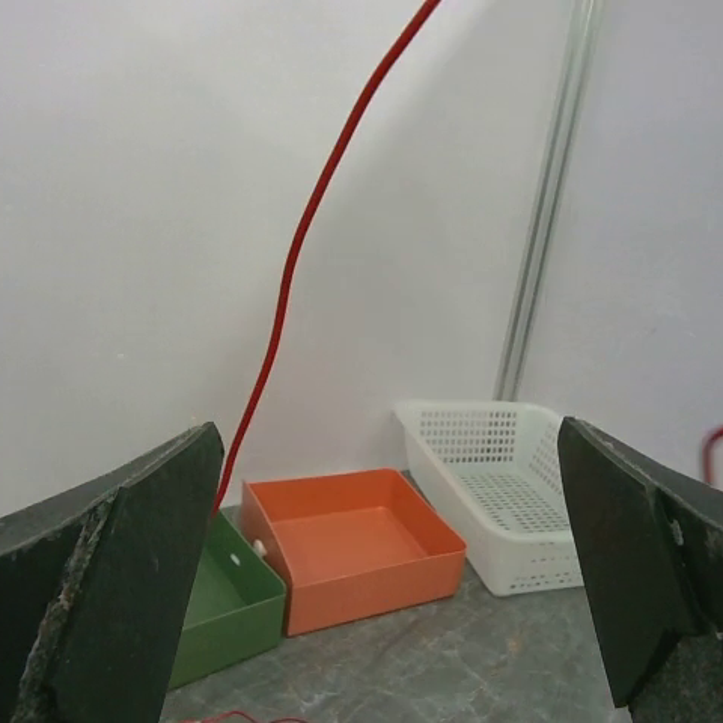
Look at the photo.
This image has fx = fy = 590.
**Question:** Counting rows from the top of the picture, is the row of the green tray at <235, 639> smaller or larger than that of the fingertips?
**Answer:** larger

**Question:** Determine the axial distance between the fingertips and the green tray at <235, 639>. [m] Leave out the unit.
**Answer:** 0.056

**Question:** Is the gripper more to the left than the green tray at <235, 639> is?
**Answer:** no

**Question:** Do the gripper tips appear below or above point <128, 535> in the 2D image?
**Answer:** above

